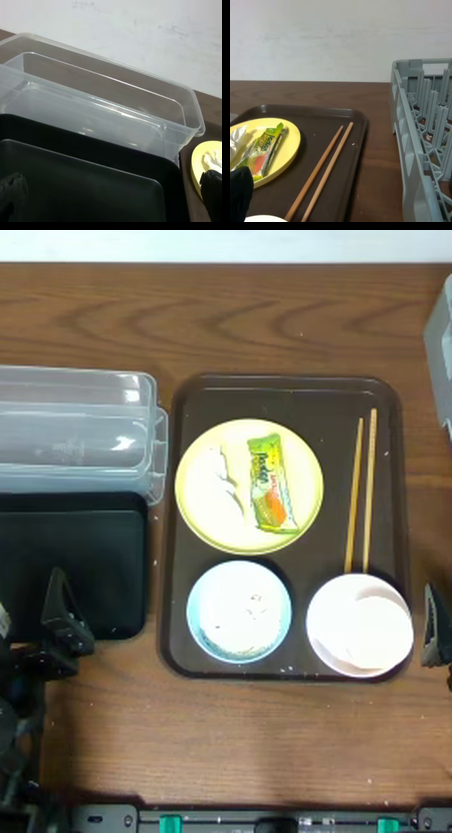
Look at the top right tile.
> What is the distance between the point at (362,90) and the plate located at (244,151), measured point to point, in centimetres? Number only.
33.5
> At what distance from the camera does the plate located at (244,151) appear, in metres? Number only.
0.362
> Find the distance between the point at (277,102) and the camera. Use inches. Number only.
21.5
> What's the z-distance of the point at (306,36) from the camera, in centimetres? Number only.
58.5
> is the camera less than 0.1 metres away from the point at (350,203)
No.
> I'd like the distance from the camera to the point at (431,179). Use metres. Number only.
0.187
